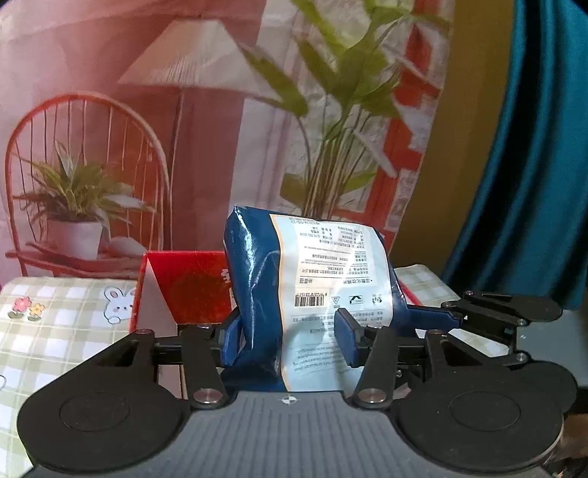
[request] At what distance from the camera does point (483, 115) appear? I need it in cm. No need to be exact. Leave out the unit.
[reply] 55
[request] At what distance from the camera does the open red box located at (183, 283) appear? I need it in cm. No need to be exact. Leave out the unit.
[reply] 31
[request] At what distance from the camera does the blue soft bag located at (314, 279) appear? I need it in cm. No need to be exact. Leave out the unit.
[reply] 15
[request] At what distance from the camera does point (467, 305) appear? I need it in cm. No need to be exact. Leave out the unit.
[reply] 17
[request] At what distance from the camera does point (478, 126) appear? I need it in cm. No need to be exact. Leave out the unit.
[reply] 56
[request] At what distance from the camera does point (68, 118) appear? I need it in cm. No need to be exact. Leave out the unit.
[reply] 34
